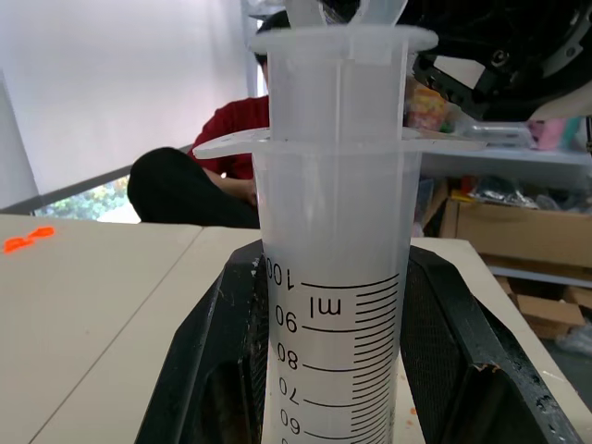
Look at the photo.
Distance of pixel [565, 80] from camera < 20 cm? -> Yes.
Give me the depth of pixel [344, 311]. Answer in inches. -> 3.0
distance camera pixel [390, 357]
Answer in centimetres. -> 8.4
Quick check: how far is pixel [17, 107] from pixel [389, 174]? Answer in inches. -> 35.7
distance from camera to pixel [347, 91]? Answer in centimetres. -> 6.8
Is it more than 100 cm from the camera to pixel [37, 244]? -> No.
